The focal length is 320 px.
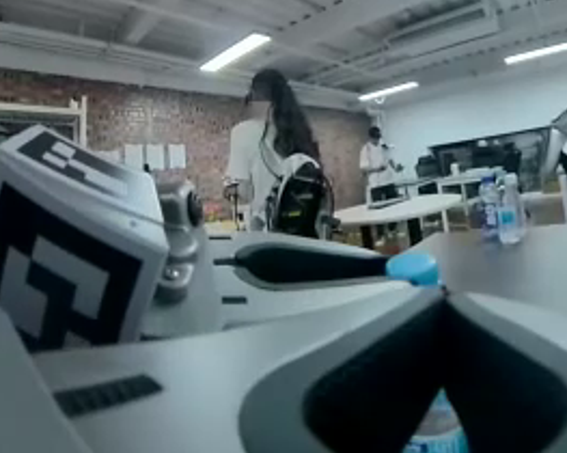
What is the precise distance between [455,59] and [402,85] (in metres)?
0.964

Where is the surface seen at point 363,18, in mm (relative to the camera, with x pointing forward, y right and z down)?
(3081, 710, -2268)

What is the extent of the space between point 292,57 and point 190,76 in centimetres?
150.8

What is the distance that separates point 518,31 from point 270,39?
135.36 inches

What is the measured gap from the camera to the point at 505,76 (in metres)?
3.600

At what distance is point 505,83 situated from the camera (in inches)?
143.08

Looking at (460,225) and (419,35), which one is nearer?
(419,35)

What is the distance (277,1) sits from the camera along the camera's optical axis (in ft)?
10.831

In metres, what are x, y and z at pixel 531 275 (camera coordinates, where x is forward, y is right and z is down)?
(0.601, 0.523, 0.148)

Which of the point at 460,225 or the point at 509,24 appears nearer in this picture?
the point at 509,24

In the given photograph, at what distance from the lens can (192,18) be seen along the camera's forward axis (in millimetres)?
3210

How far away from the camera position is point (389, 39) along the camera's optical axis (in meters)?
3.852

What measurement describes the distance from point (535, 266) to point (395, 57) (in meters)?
4.448

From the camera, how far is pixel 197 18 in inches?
128.76

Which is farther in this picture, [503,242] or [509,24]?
[509,24]

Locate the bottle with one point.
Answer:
(430,449)

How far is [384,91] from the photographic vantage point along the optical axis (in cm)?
459.3

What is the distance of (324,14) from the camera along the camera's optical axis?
3.463 m
